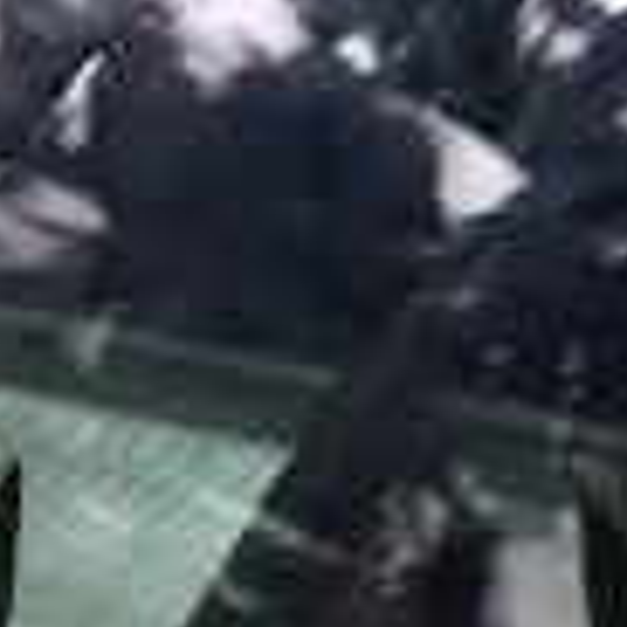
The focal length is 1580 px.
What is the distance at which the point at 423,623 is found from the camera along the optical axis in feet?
1.325

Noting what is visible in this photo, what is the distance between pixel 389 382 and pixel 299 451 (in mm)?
35

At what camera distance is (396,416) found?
1.224 feet

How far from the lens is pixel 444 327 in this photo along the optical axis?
1.164 ft

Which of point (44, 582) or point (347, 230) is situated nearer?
point (347, 230)

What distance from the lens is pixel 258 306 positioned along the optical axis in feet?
1.217

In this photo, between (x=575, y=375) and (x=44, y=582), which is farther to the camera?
(x=44, y=582)

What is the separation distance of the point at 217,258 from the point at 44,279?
5.0 cm

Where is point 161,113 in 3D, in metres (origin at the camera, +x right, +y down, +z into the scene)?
(-0.034, -0.045, 0.353)

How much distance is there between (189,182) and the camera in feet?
1.181

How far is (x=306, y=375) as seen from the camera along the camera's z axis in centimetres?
37.6

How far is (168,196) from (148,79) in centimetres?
2.9

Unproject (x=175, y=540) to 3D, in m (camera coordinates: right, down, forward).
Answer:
(-0.037, 0.061, 0.421)

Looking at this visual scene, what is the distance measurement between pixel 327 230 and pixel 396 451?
0.060 metres

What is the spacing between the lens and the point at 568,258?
33.4 cm

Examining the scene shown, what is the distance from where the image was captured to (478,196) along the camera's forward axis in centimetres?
33.4

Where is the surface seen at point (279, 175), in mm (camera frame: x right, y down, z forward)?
(-8, -31, 350)

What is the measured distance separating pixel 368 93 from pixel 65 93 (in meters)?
0.074

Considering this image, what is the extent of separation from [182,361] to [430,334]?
6.7 centimetres

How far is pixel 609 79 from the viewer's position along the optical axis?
0.309m
